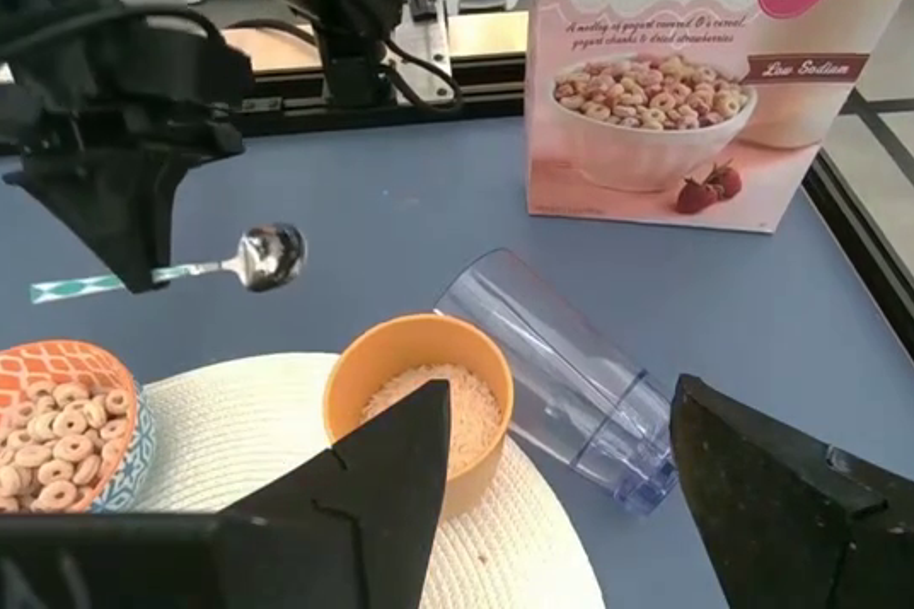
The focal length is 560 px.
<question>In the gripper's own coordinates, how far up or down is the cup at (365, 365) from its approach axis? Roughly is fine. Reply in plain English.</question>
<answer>The up/down offset of the cup at (365, 365) from the tool axis, in the tool frame, is 6 centimetres down.</answer>
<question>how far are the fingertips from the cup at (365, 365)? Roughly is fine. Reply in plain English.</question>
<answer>Right now, the cup at (365, 365) is 16 centimetres from the gripper tips.</answer>
